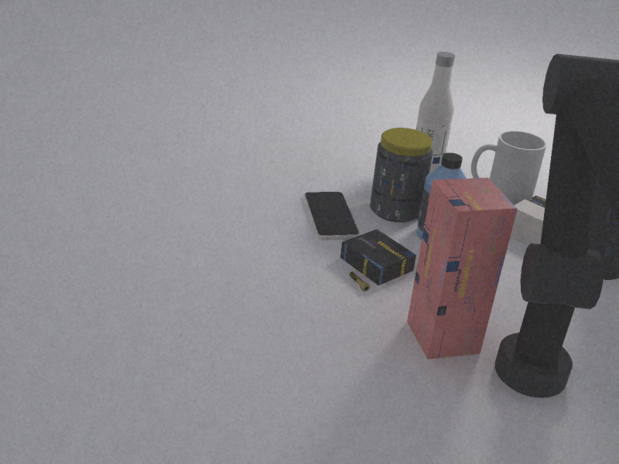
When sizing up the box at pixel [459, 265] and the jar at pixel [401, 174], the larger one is the box.
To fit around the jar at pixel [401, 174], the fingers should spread eight centimetres.
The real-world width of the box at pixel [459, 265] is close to ten centimetres.
